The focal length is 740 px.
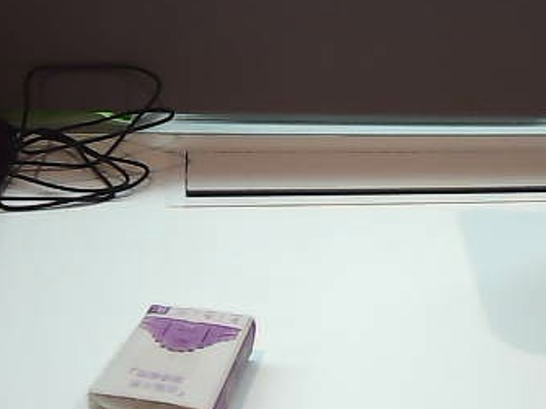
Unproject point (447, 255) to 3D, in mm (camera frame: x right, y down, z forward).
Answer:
(119, 34, 497)

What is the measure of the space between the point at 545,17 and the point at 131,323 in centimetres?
46.3

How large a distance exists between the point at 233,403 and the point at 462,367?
123 mm

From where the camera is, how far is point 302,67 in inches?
26.51

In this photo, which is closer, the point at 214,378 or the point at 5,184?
the point at 214,378

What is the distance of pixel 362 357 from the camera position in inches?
15.30

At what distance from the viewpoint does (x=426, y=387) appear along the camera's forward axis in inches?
14.41

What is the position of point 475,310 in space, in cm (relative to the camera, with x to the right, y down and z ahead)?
(12.1, 6.3, 43.3)

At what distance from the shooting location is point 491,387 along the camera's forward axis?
1.200 feet

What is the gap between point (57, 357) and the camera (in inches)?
15.34

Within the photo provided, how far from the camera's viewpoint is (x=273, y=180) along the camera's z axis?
2.009 ft

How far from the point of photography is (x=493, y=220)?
0.547 meters

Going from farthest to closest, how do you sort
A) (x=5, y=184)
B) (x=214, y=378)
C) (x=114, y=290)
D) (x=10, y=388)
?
(x=5, y=184) → (x=114, y=290) → (x=10, y=388) → (x=214, y=378)

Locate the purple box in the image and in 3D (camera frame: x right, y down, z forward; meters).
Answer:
(175,373), at (-0.044, 0.076, 0.332)

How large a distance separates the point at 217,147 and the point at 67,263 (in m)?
0.230

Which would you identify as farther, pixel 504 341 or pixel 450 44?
pixel 450 44

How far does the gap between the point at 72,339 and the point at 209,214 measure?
171 mm

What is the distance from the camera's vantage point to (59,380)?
0.372 metres
